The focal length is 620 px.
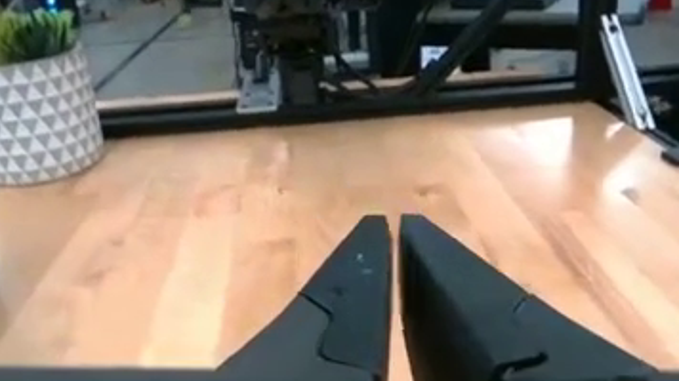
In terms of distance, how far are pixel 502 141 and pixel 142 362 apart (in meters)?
0.434

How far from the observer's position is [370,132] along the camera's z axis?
70.3cm

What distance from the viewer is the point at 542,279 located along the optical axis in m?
0.418

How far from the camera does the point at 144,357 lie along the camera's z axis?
0.370m

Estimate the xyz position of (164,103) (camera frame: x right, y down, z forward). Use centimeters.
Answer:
(-23.0, -11.5, 80.6)

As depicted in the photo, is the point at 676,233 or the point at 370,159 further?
the point at 370,159

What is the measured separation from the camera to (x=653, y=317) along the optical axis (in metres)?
0.373

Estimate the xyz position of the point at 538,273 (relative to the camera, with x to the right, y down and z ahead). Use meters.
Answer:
(0.135, 0.056, 0.426)

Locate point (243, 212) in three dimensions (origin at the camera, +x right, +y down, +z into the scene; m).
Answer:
(-0.084, 0.018, 0.539)

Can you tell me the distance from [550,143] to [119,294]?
1.449 feet

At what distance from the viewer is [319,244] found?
1.580 feet

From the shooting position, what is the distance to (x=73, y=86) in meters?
0.621

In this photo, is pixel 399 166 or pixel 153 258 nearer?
pixel 153 258

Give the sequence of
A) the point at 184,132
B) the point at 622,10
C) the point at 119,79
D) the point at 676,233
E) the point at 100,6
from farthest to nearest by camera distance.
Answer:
1. the point at 100,6
2. the point at 119,79
3. the point at 622,10
4. the point at 184,132
5. the point at 676,233

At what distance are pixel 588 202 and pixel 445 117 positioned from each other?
0.839 feet

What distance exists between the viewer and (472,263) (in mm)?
86

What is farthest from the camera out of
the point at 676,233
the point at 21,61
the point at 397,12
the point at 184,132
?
the point at 397,12

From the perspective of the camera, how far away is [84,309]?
1.376ft

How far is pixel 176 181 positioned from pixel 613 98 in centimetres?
52.5

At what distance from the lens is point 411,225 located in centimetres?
9.9

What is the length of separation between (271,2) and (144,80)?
4.120m

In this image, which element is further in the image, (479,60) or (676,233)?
(479,60)

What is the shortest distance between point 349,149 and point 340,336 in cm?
60.1
